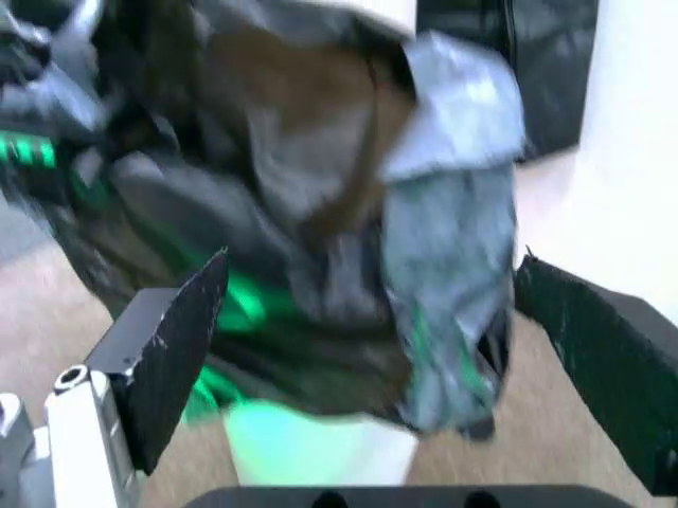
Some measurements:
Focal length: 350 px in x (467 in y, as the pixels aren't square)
Operator: Need depth of point (192, 445) from the camera. Roughly is fine. Don't use digits.
Robot: Four hundred millimetres.
Operator: Need depth of point (660, 291) from the camera. Roughly is fine. Don't use digits.
Robot: Four hundred twenty-seven millimetres.
Operator: Need depth of point (534, 413) from the camera. Roughly is fine. Don't use digits.
Robot: Four hundred thirty millimetres.
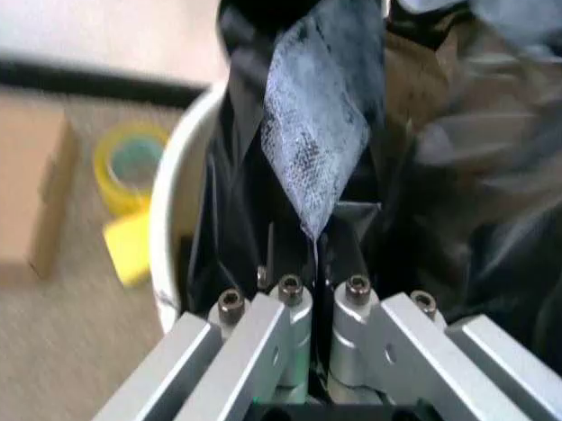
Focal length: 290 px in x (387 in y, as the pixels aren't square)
Operator: Need depth of point (95, 171) from the camera. Roughly is fine. Don't use digits.
Robot: Four hundred forty-five millimetres.
Operator: Need depth of point (112, 353) from the camera. Roughly is fine. Don't use digits.
Robot: Three hundred seventy-one millimetres.
Operator: Need depth of point (14, 44) from the camera. Roughly is fine. Don't use digits.
Robot: Four hundred twenty-six millimetres.
